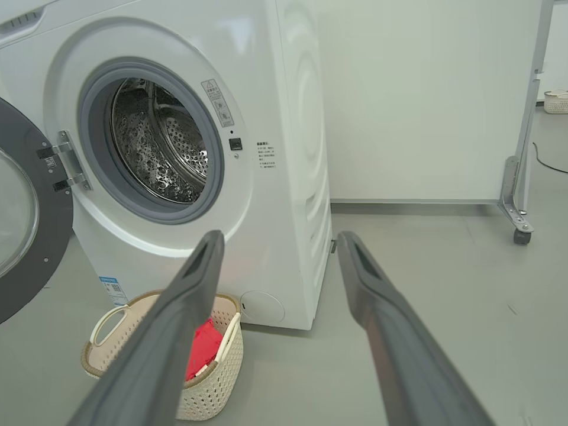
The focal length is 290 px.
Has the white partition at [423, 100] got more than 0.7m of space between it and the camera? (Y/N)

Y.

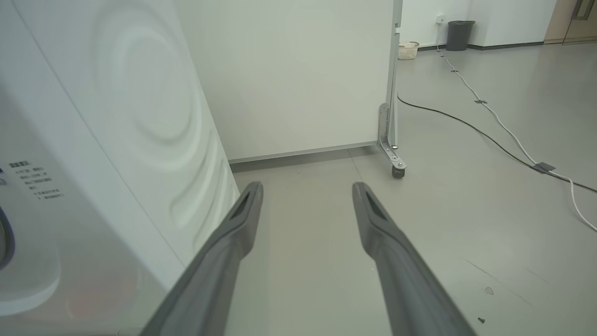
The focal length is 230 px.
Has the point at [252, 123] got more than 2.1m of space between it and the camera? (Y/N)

N.

